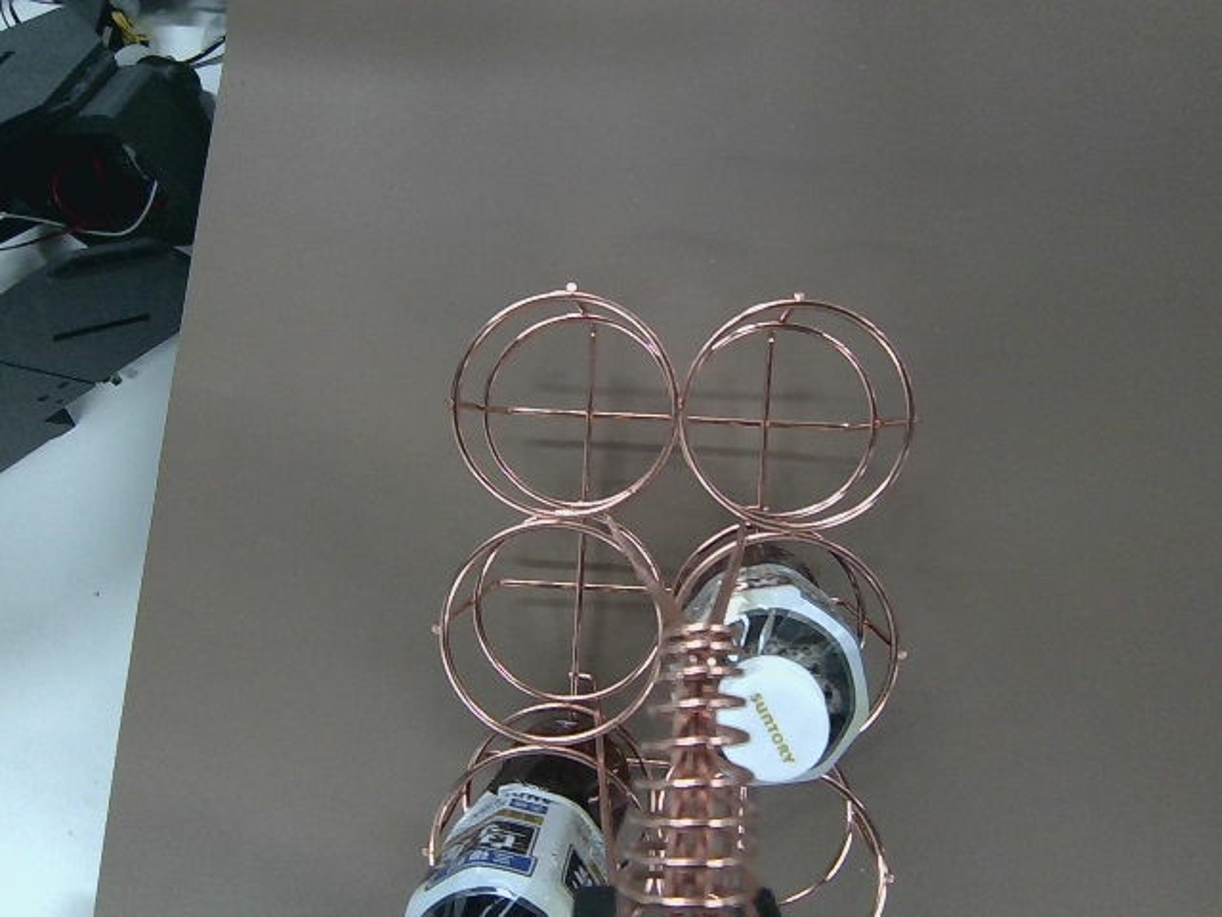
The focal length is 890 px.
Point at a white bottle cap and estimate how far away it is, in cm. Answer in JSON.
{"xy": [783, 717], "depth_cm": 26.9}
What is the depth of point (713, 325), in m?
0.451
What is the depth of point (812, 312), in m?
0.447
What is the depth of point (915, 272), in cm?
44.2
